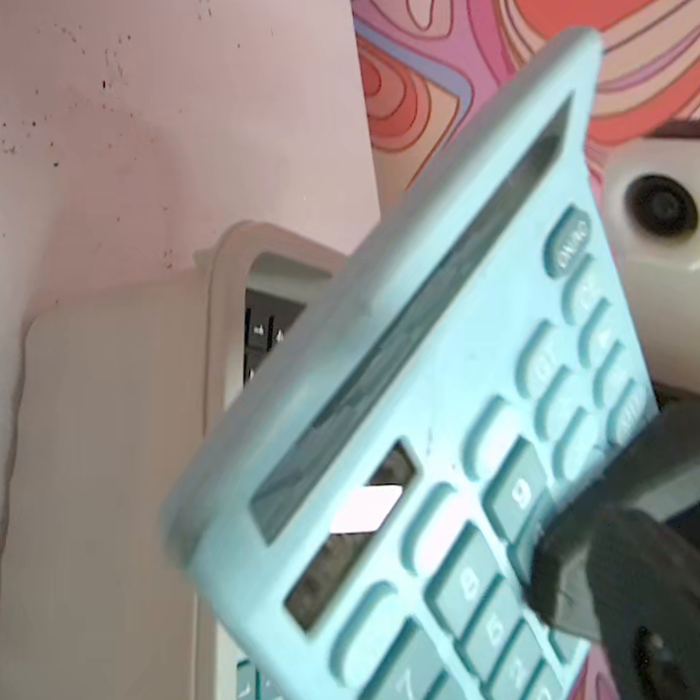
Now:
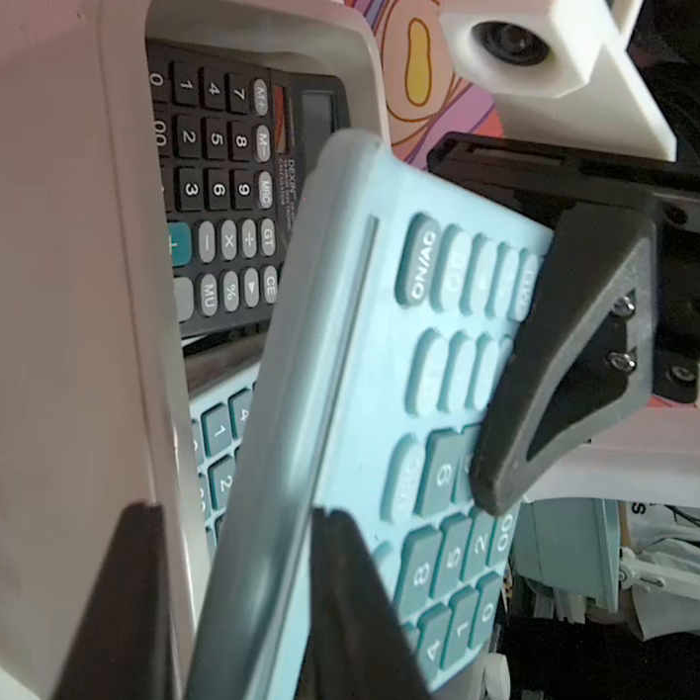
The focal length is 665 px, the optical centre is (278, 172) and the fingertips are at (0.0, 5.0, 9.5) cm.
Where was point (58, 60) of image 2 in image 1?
[168, 297]
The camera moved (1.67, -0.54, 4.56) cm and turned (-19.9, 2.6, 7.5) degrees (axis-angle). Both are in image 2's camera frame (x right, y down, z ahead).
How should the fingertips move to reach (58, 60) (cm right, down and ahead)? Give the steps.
Match in image 1: (168, 297)
Lens distortion: small
With the camera's turn undone = (168, 297) rotated by (19.9, -2.6, -7.5) degrees = (140, 80)
Disparity in x = 140 - 58 = 82 px
Pixels from centre = 140 - 278 = -138 px
Depth = (focal length · move right - pixels from centre · move ahead) / disparity = (665 · 1.67 - (-138) · 4.56) / 82 = (1110.55 - (-629.28)) / 82 = 1739.83 / 82 = 21.2 cm
Right of the camera ≈ -7.0 cm
Down from the camera ≈ -3.3 cm
Offset = (right, down, depth) - fingertips = (-7.0, -3.3, 21.2) - (0.0, 5.0, 9.5) = (-7.0, -8.3, 11.7) cm
Is that point where the fingertips would close? no
